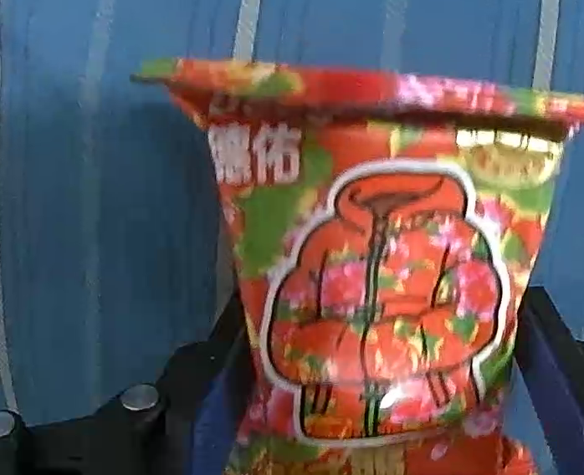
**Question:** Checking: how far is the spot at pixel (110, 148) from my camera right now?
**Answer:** 11.5 centimetres from the camera.

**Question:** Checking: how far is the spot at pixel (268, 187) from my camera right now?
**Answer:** 8.4 centimetres from the camera.

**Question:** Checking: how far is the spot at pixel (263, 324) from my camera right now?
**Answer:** 9.2 centimetres from the camera.

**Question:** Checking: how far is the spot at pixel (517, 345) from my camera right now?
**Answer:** 10.1 centimetres from the camera.

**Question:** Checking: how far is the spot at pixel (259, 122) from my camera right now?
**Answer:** 7.9 centimetres from the camera.

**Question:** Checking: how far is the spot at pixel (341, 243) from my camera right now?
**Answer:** 8.6 centimetres from the camera.

